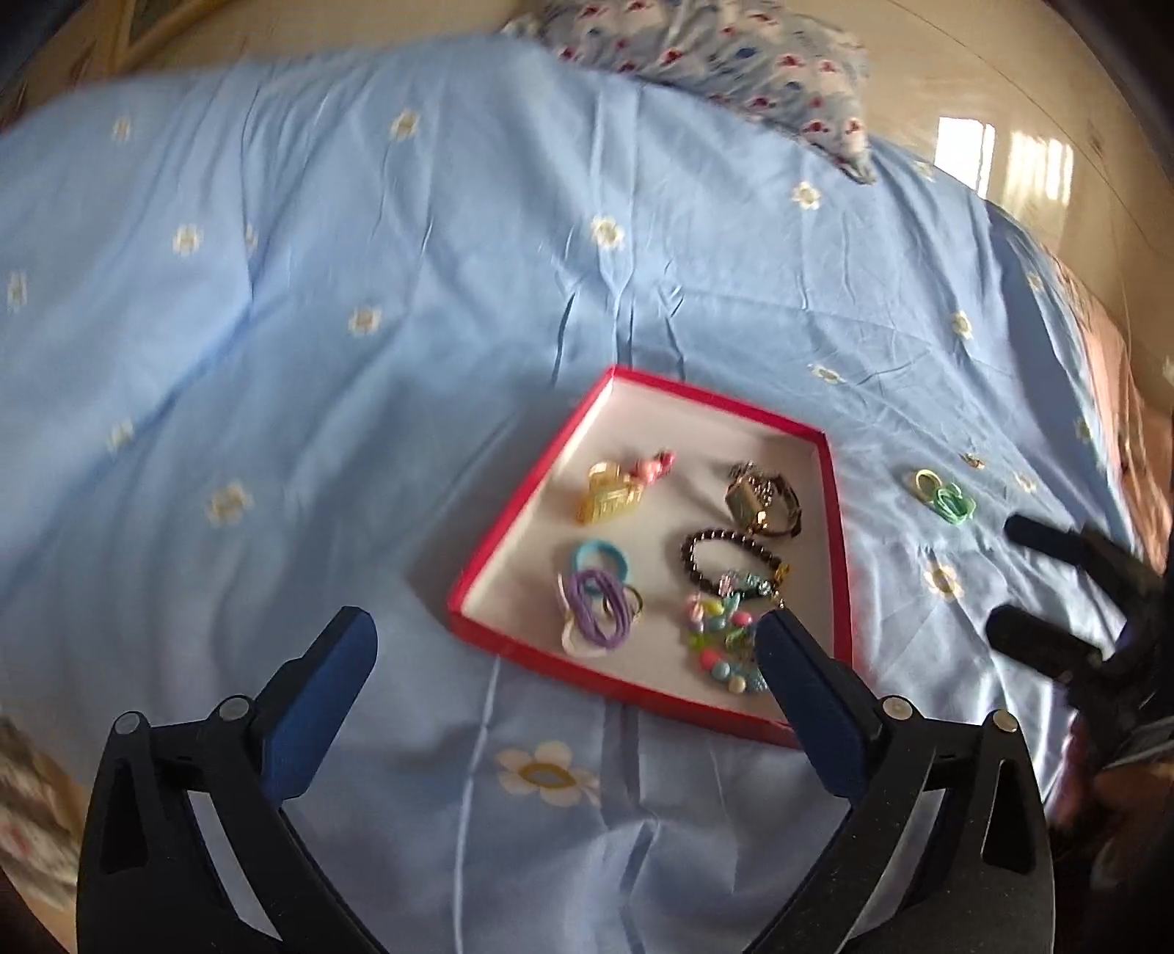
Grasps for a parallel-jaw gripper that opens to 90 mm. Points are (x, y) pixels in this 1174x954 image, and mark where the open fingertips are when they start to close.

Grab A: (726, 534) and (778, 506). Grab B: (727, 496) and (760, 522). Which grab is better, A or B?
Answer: A

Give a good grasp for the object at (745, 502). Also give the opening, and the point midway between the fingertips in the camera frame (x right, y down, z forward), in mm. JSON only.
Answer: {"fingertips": [[719, 522], [765, 495]], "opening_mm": 51, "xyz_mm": [125, 18, 302]}

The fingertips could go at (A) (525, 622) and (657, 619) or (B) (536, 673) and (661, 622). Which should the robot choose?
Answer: A

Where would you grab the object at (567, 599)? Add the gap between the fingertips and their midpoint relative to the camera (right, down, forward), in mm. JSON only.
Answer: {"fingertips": [[538, 619], [644, 613]], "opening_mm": 58, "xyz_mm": [14, 72, 234]}

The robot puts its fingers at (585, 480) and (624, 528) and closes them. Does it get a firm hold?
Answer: Yes

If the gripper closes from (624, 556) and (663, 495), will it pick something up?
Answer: No

